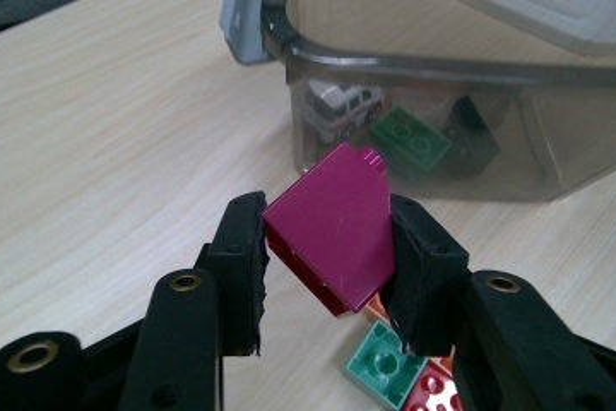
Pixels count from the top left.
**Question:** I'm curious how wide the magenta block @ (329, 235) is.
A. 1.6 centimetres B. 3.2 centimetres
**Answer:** B. 3.2 centimetres

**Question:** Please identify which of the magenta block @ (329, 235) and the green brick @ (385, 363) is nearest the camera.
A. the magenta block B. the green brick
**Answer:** A. the magenta block

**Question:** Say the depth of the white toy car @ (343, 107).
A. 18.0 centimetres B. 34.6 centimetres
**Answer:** A. 18.0 centimetres

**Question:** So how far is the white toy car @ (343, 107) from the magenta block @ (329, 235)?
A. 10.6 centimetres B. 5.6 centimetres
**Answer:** A. 10.6 centimetres

